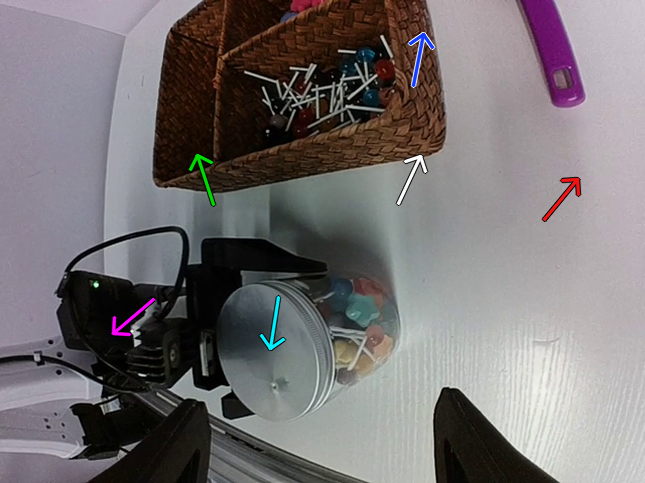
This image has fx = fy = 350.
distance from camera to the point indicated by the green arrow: 35.4 cm
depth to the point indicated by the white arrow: 22.5 cm
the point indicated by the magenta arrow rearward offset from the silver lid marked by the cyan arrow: 6.0 cm
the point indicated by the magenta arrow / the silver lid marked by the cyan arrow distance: 15.3 cm
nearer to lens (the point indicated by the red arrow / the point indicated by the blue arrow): the point indicated by the red arrow
